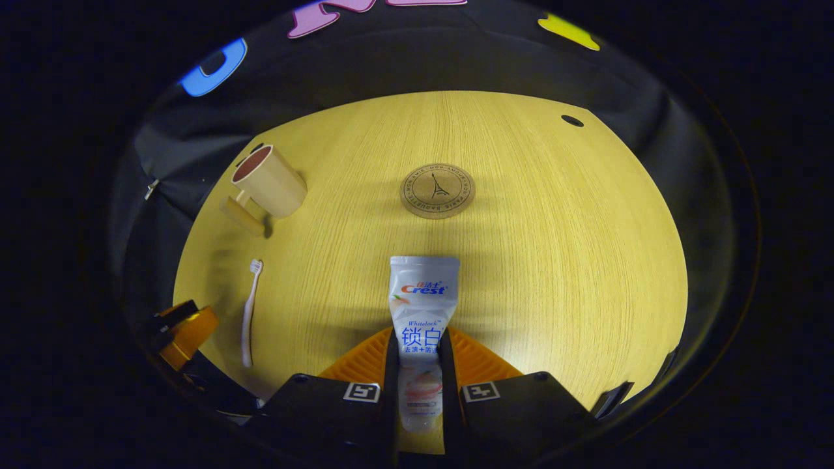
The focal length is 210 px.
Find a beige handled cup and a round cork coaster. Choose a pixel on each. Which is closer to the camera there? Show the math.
Beige handled cup: pixel (268, 181), depth ≈ 21.2 cm
Round cork coaster: pixel (438, 186), depth ≈ 25.8 cm
Depths: 21.2 < 25.8
Answer: beige handled cup
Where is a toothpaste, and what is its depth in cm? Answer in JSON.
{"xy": [424, 275], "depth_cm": 13.4}
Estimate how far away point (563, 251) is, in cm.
19.3
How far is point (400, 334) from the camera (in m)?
0.117
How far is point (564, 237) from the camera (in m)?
0.200
